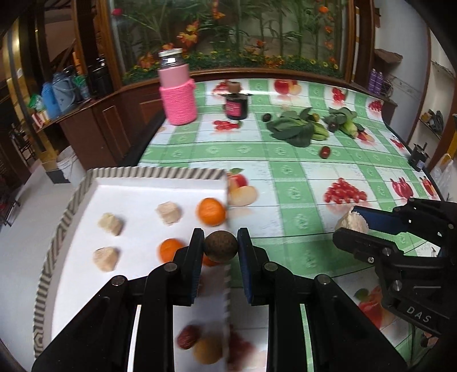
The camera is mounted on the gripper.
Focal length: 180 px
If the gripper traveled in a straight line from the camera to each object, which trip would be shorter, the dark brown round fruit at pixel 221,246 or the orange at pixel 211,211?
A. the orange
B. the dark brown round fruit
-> B
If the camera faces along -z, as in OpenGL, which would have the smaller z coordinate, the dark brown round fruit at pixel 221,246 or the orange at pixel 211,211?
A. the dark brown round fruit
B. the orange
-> B
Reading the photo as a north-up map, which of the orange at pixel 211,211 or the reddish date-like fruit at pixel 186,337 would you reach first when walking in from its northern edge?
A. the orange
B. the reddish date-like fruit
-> A
